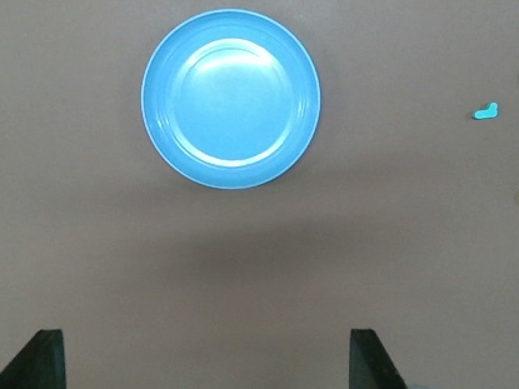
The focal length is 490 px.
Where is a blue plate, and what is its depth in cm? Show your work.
Pixel: (230, 94)
Edge pixels: (230, 9), (230, 188)
Size in the image = 188 − 9 = 179 px
True size ≈ 19.7 cm
Depth = focal length × true size / size in the image = 490 × 19.7 / 179 = 53.9 cm
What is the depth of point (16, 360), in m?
0.127
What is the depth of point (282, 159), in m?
0.549
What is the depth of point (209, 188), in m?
0.576
